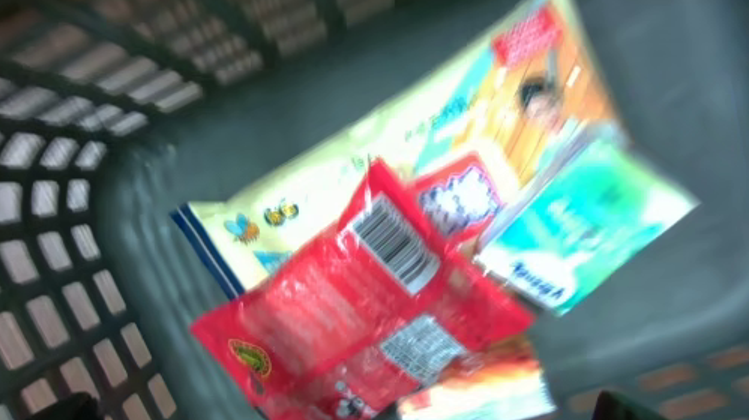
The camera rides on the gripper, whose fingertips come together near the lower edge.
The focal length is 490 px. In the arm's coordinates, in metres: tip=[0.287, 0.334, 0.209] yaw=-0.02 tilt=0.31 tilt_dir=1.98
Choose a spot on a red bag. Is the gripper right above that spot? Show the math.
Red bag: at (379, 305)
Going straight down, the gripper lands at: (384, 269)
Error right in the image ≈ -0.003 m
Error up in the image ≈ -0.017 m
Image right, in the arm's axes = (cos(yaw), sin(yaw)) = (cos(-0.02), sin(-0.02)) = (1.000, -0.020)
Image up, in the arm's axes = (-sin(yaw), cos(yaw)) = (0.020, 1.000)
Move = error right × image right + error up × image up = -0.003 × (1.000, -0.020) + (-0.017) × (0.020, 1.000) = (-0.003, -0.017) m
Goal = tip + move = (0.287, 0.334) + (-0.003, -0.017) = (0.284, 0.317) m
Distance to move = √((-0.003)² + (-0.017)²) = 0.017 m
Lined up (within 0.02 m)? 0.017 < 0.02, so yes
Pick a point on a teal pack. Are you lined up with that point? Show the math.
Teal pack: at (605, 207)
Going straight down, the gripper lands at: (384, 269)
Error right in the image ≈ 0.092 m
Error up in the image ≈ 0.032 m
Image right, in the arm's axes = (cos(yaw), sin(yaw)) = (cos(-0.02), sin(-0.02)) = (1.000, -0.020)
Image up, in the arm's axes = (-sin(yaw), cos(yaw)) = (0.020, 1.000)
Move = error right × image right + error up × image up = 0.092 × (1.000, -0.020) + 0.032 × (0.020, 1.000) = (0.093, 0.030) m
Goal = tip + move = (0.287, 0.334) + (0.093, 0.030) = (0.380, 0.364) m
Distance to move = √(0.093² + 0.030²) = 0.098 m
Lined up (within 0.02 m)? 0.098 ≥ 0.02, so no
